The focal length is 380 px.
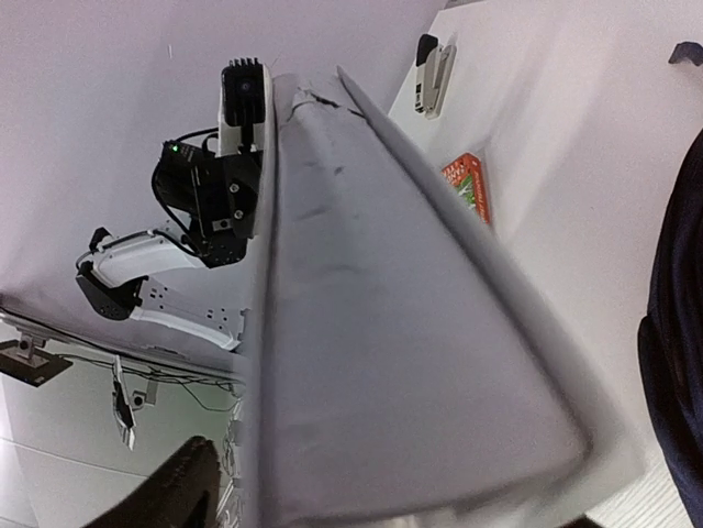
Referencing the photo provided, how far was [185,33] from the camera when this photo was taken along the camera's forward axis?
575 mm

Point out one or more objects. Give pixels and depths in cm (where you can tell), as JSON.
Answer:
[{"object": "book", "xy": [406, 364]}, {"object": "white stapler", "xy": [431, 75], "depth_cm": 55.9}]

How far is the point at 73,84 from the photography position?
1.779 ft

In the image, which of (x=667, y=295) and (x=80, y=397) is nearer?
(x=667, y=295)

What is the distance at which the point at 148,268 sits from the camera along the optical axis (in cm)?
45.4

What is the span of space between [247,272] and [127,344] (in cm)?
37.0

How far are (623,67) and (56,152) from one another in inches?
36.12

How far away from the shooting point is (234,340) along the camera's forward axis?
2.110 ft

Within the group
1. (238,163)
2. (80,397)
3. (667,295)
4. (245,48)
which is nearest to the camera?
(667,295)

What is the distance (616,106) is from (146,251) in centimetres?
55.8

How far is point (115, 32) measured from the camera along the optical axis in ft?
1.734

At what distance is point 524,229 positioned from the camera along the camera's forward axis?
0.368 m

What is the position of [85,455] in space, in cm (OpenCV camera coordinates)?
(-126.4, 93.3, 139.0)

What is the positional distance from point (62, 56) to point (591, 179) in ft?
2.834

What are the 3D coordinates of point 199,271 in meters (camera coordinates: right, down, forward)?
(-0.320, 0.014, 0.799)

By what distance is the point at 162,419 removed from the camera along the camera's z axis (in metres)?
1.431

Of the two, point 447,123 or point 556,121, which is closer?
point 556,121

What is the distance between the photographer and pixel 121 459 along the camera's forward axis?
1.461 meters
